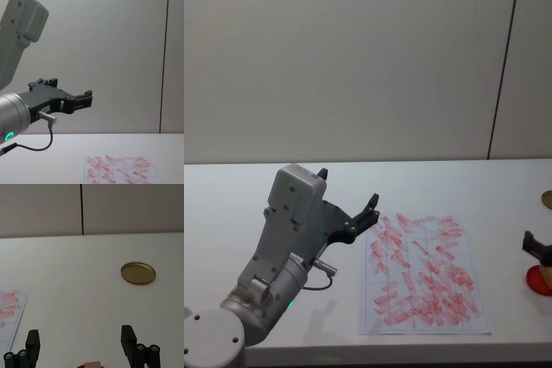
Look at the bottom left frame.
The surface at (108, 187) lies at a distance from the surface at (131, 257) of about 17.5 cm.
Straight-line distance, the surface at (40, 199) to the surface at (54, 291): 24.6 cm.
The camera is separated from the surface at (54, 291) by 37.5 cm.
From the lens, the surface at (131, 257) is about 45.2 cm away.
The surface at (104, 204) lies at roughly 49.0 cm from the camera.
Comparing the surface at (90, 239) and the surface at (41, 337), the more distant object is the surface at (90, 239).
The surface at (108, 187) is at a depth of 47.0 cm.
